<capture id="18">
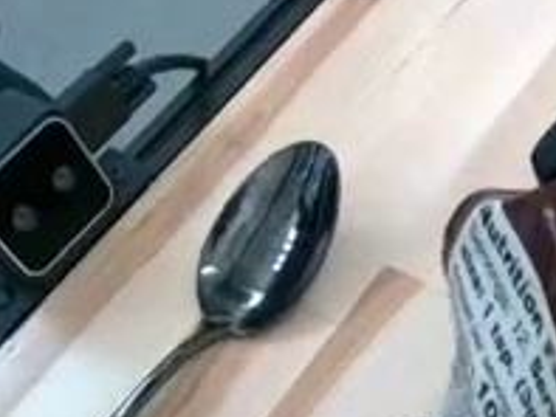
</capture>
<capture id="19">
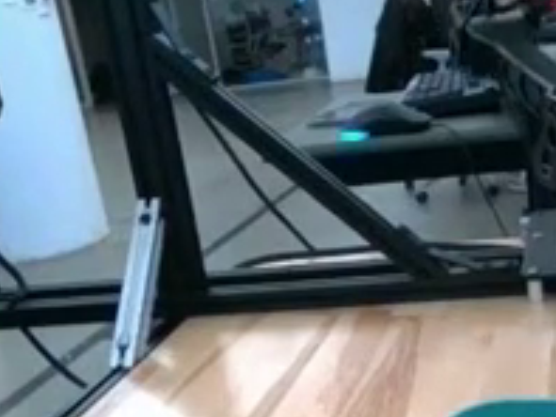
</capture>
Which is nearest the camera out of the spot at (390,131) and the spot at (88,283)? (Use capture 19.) Between the spot at (390,131) and the spot at (88,283), the one more in the foreground is the spot at (88,283).
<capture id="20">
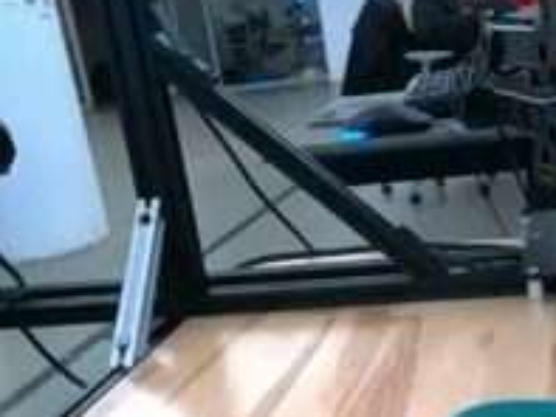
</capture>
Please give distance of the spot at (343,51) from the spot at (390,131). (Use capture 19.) The estimated distance from the spot at (390,131) to the spot at (343,51) is 377.7 cm.
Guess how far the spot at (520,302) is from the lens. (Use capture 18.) From the lens, the spot at (520,302) is about 7.7 cm away.
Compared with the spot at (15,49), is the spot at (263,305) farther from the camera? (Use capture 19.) nope
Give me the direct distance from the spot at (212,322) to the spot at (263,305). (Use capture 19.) Taking depth into account, the spot at (212,322) and the spot at (263,305) are 4.6 cm apart.
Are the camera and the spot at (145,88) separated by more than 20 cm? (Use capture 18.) yep
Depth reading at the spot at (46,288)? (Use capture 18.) The spot at (46,288) appears at a camera distance of 34.0 cm.
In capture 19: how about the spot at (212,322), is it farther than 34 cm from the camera yep
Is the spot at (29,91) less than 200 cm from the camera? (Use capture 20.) nope
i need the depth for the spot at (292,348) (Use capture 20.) From the lens, the spot at (292,348) is about 71.0 cm away.
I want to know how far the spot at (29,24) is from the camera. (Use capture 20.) From where the picture was taken, the spot at (29,24) is about 386.3 cm away.
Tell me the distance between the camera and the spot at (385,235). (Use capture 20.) In camera coordinates, the spot at (385,235) has a depth of 77.1 cm.
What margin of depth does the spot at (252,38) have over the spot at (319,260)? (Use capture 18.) Relative to the spot at (319,260), the spot at (252,38) is further back by 9.6 cm.
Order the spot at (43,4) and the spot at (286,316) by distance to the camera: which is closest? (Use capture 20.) Between the spot at (43,4) and the spot at (286,316), the one closer to the camera is the spot at (286,316).
